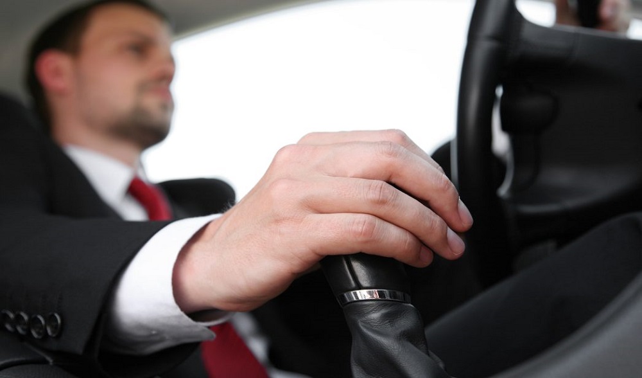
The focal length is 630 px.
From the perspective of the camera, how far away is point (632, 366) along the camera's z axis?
1.20 feet

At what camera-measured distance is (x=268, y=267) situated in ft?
1.55

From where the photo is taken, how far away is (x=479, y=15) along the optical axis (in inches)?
28.5

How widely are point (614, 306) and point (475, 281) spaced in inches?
18.6

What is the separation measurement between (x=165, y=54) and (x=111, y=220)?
95cm

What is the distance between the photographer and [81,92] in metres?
1.44

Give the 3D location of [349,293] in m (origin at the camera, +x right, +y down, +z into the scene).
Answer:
(0.02, 0.07, 0.41)

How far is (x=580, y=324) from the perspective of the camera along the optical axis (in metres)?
0.50

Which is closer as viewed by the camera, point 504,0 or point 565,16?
point 504,0

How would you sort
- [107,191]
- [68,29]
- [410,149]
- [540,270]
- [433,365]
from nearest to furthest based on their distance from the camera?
[433,365], [410,149], [540,270], [107,191], [68,29]

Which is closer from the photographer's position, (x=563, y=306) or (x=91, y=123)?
(x=563, y=306)

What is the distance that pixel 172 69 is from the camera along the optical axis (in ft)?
4.85

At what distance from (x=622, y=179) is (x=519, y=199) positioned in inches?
5.0

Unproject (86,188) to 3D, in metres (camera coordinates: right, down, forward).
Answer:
(-0.38, 0.00, 1.04)

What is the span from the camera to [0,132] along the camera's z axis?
1069mm

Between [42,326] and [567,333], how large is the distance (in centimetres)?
46

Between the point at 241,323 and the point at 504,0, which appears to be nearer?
the point at 504,0

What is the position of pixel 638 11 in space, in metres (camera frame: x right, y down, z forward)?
(0.55, -0.30, 1.09)

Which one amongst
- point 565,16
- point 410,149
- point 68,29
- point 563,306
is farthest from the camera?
point 68,29

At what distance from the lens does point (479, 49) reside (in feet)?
2.34

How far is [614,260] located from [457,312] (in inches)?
8.9

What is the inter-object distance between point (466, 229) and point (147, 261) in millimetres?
285

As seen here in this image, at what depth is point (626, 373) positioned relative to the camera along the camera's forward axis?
36 cm
